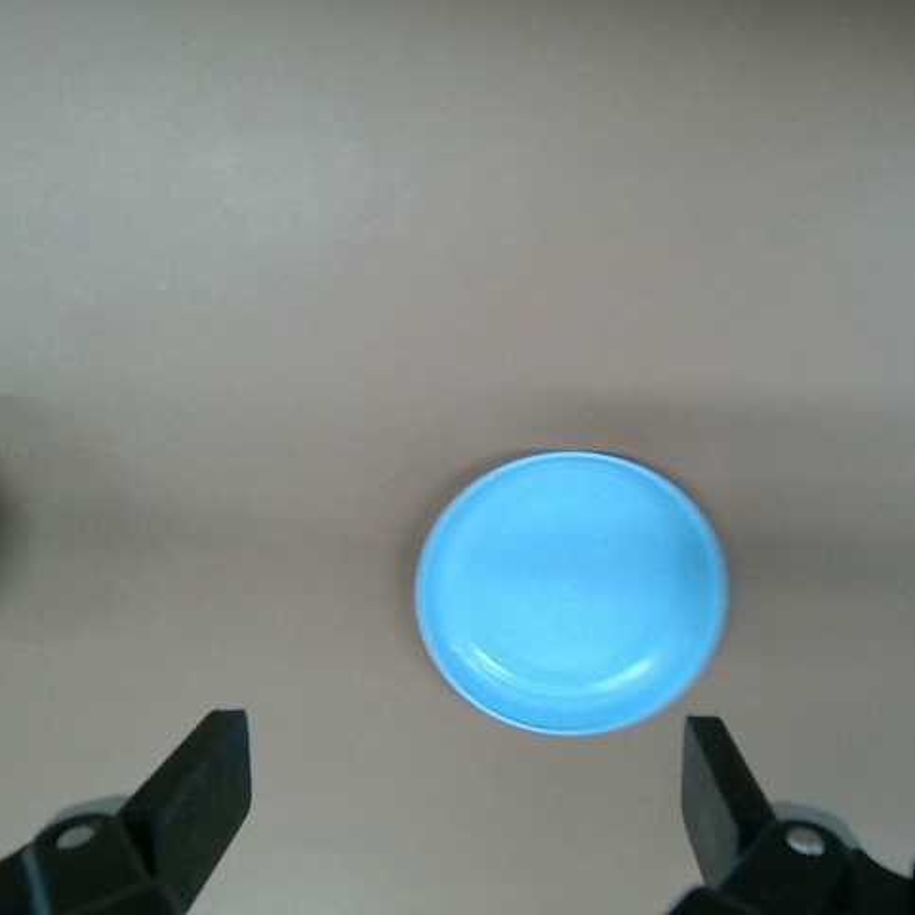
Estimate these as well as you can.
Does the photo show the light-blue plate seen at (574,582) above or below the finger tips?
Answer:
Above.
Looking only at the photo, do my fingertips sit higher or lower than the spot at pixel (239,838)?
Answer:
Higher.
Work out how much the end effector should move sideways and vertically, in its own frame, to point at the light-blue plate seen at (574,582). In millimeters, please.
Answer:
50 mm right; 60 mm down.
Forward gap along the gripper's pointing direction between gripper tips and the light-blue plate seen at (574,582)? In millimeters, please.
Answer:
326 mm.
